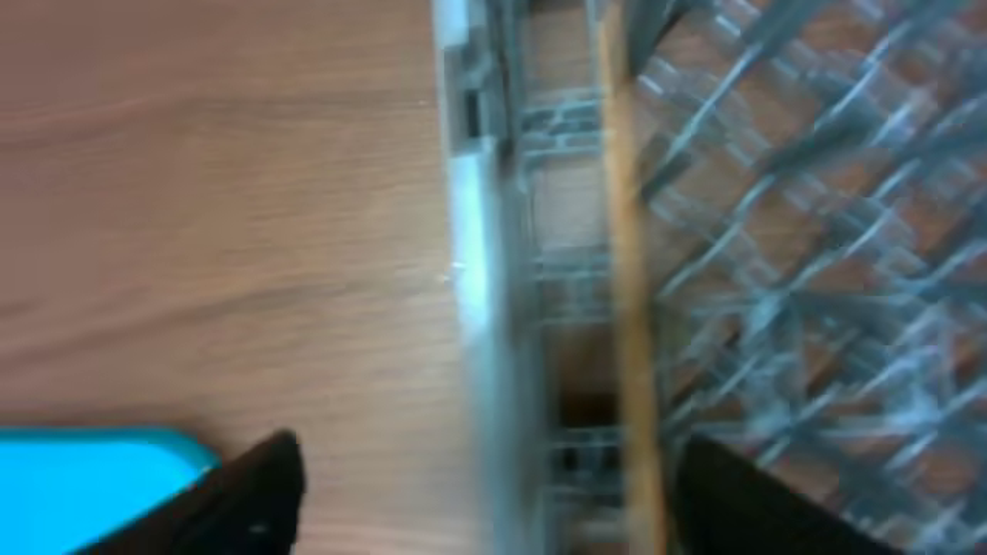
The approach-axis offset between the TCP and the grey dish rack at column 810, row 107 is 0.15 meters.
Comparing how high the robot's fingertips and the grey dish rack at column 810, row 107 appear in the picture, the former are lower.
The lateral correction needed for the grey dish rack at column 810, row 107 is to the right.
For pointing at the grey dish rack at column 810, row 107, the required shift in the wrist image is up.
